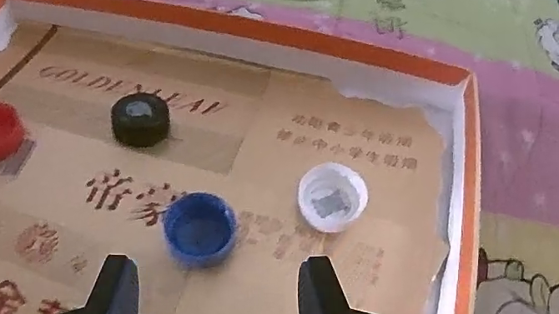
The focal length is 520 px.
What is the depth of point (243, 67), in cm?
29.7
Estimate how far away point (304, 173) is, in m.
0.244
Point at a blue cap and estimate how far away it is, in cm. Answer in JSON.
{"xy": [201, 229], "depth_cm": 21.8}
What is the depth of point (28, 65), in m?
0.301
